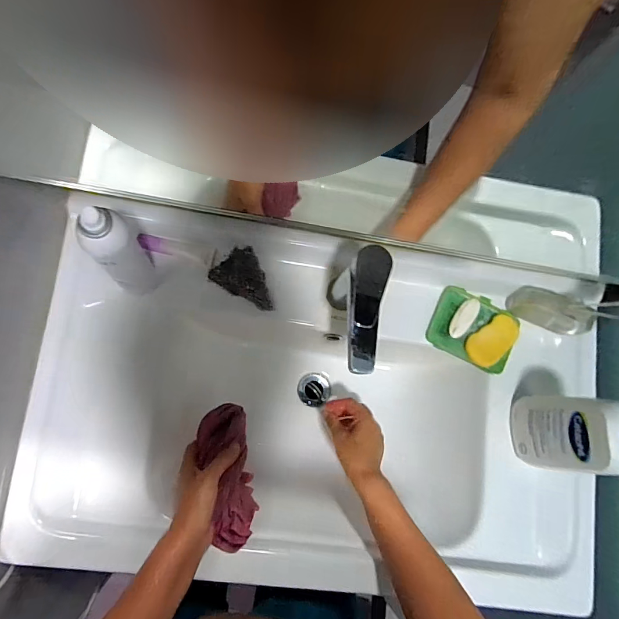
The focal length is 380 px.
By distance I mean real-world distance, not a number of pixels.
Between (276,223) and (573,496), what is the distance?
0.589 meters

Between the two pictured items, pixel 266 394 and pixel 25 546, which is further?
pixel 266 394

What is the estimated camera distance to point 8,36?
1.333 feet

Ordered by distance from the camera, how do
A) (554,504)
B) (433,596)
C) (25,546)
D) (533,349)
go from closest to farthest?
1. (433,596)
2. (25,546)
3. (554,504)
4. (533,349)

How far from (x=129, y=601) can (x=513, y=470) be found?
53.2 cm

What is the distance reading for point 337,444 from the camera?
0.555 meters

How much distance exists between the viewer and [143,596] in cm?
34.6

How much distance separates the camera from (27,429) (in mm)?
443

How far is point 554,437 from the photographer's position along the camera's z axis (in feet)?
1.660

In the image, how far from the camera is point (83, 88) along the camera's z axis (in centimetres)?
52.5

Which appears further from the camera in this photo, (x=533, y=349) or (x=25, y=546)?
(x=533, y=349)

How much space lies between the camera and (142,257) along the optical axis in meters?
0.545

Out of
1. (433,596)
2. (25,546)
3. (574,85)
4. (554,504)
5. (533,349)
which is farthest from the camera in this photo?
(574,85)

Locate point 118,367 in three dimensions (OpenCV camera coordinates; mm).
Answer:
(-275, 86, 522)

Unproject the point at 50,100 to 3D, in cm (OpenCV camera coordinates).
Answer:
(-31.9, -24.8, 48.1)

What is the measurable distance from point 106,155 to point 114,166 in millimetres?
21

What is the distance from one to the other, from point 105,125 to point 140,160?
7.3 cm

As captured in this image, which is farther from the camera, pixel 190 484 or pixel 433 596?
pixel 190 484

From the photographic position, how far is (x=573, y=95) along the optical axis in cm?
88.0

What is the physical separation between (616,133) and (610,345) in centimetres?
40.0

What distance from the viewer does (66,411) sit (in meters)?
0.473

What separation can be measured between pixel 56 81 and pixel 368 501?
0.650 meters

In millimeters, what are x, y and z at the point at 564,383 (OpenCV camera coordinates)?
(387, 122, 611)
